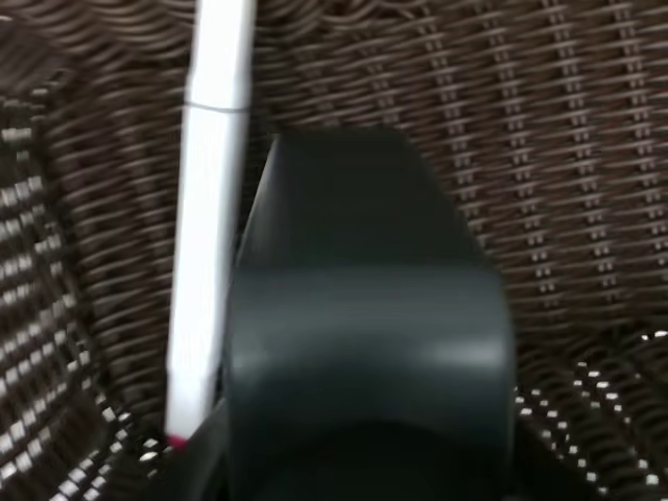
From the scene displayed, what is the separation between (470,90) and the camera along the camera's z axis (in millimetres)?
224

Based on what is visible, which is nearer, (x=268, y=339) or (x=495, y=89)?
(x=268, y=339)

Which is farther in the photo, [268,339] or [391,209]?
[391,209]

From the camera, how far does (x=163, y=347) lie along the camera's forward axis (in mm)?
237

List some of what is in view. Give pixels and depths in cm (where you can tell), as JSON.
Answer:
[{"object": "white-pink tube", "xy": [209, 231], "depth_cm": 20.1}, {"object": "basket floor", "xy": [564, 156]}]

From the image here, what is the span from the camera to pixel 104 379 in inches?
9.32

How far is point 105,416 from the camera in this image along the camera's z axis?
0.751 feet

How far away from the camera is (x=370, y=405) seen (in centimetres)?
7.5

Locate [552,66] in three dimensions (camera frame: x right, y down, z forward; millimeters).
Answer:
(74, -66, 223)

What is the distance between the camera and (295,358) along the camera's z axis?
7.4cm

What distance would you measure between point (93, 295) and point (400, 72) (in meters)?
0.14

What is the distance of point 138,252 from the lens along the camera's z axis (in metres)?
0.23

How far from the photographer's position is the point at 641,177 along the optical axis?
229 millimetres

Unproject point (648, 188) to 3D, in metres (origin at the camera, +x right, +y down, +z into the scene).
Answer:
(0.111, -0.024, 0.230)

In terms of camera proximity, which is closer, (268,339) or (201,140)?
(268,339)

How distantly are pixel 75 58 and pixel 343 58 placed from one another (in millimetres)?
92

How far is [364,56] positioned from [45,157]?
0.12 m
